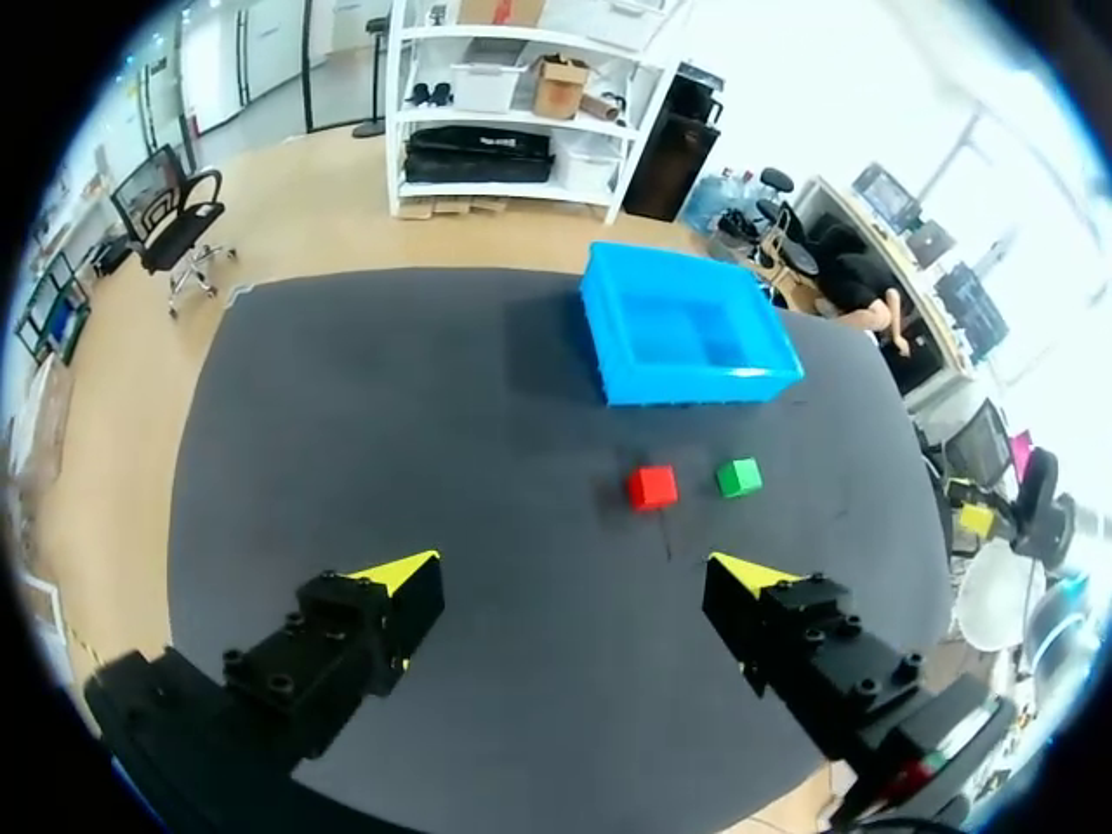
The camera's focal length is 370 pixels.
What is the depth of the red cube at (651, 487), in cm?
31.2
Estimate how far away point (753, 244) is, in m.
1.663
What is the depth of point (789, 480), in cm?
36.8
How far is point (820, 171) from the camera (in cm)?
160.9
